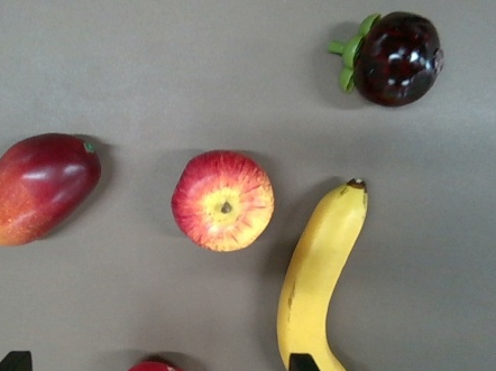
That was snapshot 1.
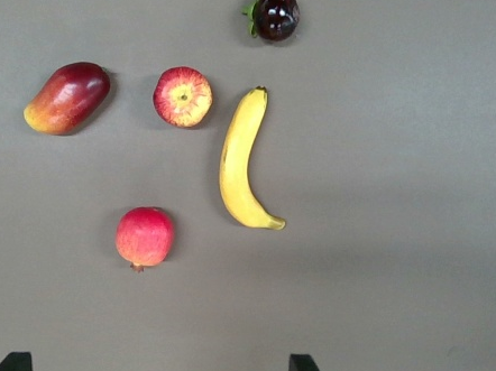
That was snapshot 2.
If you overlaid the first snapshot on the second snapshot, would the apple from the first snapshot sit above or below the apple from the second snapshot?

Below

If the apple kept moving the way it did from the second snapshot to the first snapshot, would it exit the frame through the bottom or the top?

The bottom

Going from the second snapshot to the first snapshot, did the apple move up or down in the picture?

Down

